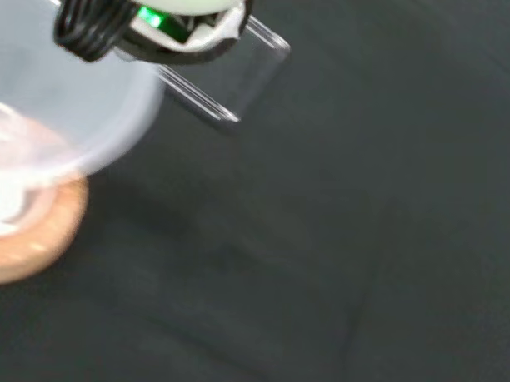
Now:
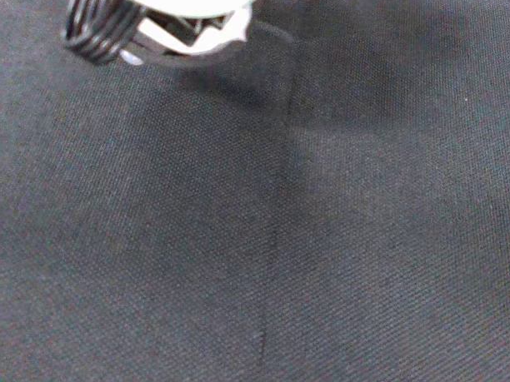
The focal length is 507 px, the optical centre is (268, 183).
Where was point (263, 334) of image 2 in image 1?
out of view
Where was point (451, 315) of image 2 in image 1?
out of view
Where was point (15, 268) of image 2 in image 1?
out of view
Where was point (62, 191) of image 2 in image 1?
[269, 355]
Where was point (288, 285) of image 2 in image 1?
out of view
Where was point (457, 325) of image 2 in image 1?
out of view
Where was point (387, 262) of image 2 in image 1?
out of view
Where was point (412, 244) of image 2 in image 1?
out of view
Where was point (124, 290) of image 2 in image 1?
out of view
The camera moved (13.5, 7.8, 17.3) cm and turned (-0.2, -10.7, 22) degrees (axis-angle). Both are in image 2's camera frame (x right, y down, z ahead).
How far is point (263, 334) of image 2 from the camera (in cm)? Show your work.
In image 1: out of view, so can't triangulate
Estimated depth ≈ 10.0 cm
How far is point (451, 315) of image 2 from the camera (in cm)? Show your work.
In image 1: out of view, so can't triangulate
Estimated depth ≈ 10.6 cm
